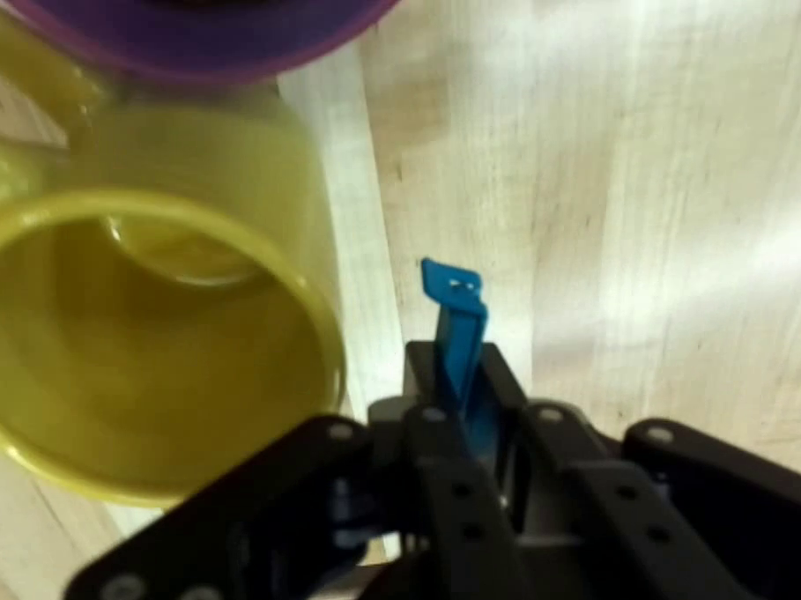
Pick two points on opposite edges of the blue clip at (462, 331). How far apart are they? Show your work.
True size ~ 1.2 cm
Endpoints: (436, 336), (485, 327)
Apparent size = sqrt((485 - 436)**2 + (336 - 327)**2) = 50 px
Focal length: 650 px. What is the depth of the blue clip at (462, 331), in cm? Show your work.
Distance = focal length * true size / apparent size = 650 * 1.2 / 50 = 15.6 cm
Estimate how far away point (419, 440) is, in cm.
11.8
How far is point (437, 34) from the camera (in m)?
0.195
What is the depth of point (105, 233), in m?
0.217
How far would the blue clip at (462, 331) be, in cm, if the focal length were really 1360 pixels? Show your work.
Distance = focal length * true size / apparent size = 1360 * 1.2 / 50 = 32.6 cm
